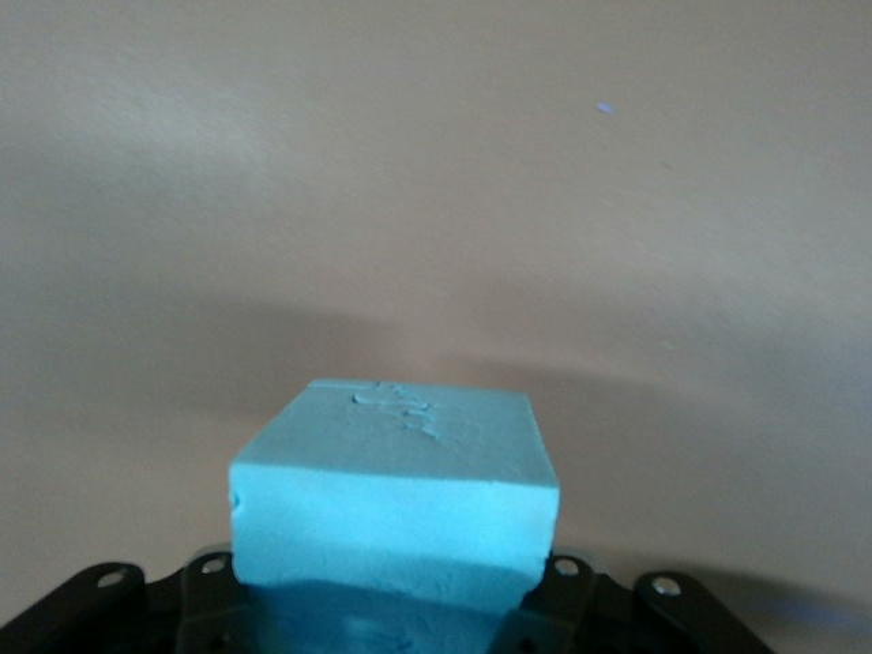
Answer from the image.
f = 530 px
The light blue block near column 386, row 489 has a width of six centimetres.
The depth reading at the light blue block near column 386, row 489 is ten centimetres.
